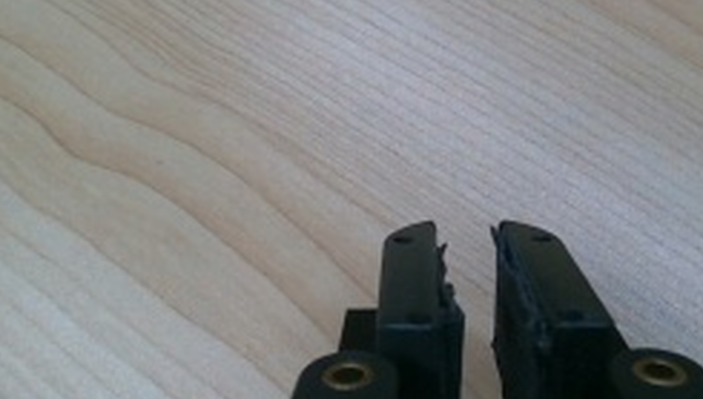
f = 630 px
Depth of the pale wood-grain table at column 164, row 101 from the viewer? A rough figure will do. Reply in plain English.
=> It's roughly 166 mm from the lens.
Estimate the distance from the camera to pixel column 319, row 205. A rough figure will do. Reply in plain English.
=> 146 mm, roughly.
I'm wondering how far pixel column 687, row 322 is from pixel column 150, row 320. A rough figure will do. Reply in plain English.
=> It's about 116 mm.
Does pixel column 661, row 222 appear deeper in the image than pixel column 406, row 87? True or false?
=> False.
